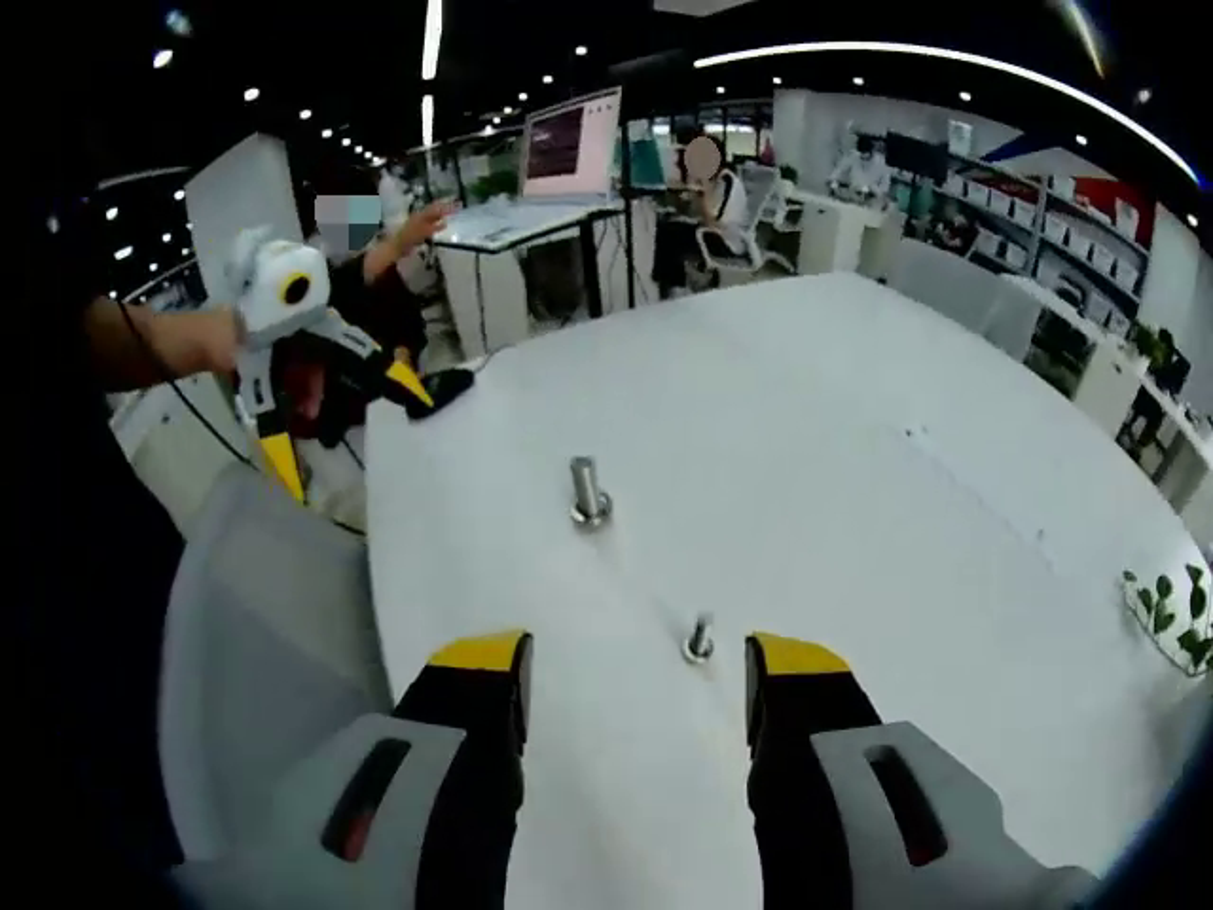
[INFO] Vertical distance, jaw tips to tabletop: 5.4 inches
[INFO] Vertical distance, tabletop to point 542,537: 0.0 inches
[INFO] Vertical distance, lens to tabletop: 10.5 inches
